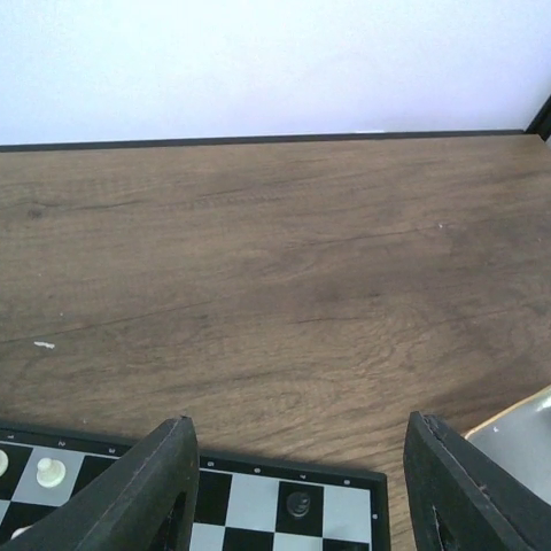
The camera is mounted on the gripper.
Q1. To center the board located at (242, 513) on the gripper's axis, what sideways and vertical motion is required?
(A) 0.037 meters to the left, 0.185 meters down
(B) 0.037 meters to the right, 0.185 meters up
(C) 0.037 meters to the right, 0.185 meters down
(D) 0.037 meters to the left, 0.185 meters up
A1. A

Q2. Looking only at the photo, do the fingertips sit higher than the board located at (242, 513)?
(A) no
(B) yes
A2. B

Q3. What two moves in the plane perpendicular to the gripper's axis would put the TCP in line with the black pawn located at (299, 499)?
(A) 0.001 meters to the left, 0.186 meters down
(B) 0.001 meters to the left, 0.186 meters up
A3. A

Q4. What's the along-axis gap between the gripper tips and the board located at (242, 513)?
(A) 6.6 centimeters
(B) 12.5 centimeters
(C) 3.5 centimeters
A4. B

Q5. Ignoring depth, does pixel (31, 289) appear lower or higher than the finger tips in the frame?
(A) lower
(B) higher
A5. B

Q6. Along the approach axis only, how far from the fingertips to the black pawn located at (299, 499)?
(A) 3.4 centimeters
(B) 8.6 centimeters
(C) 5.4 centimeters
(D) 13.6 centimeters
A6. D

